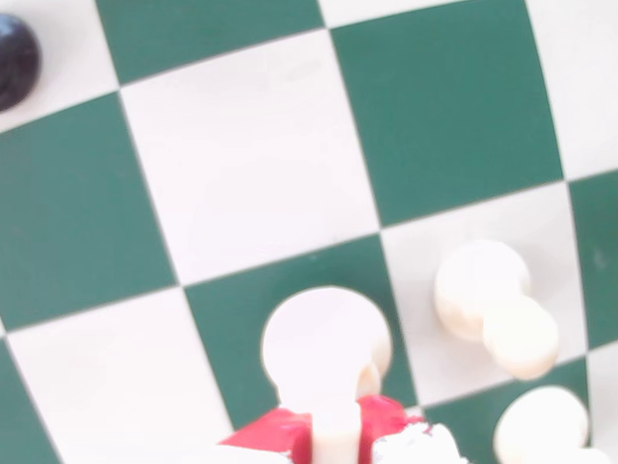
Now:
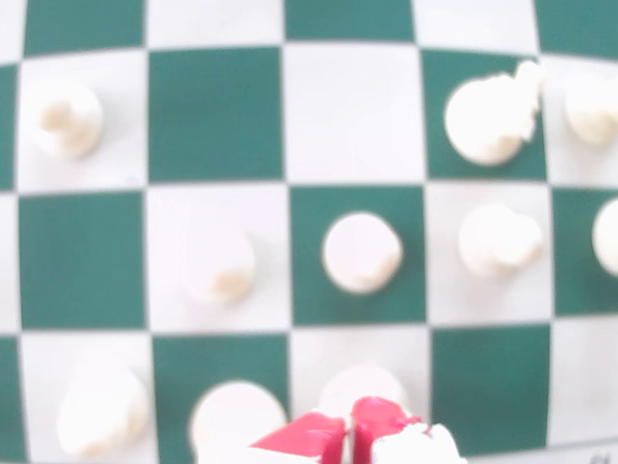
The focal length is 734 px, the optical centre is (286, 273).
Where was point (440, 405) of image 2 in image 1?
out of view
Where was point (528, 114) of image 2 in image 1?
[353, 406]
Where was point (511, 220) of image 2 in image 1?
out of view
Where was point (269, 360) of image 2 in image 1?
out of view
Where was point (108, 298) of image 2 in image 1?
out of view
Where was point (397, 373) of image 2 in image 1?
out of view
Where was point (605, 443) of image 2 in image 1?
out of view
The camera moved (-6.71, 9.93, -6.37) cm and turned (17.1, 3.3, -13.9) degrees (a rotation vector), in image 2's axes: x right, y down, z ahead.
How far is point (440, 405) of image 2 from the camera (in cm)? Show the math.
Same point in image 1: out of view, so can't triangulate
Estimated depth ≈ 19.7 cm
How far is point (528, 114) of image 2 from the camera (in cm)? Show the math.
Same point in image 1: (353, 406)
Lens distortion: too large to triangulate
Estimated depth ≈ 17.4 cm
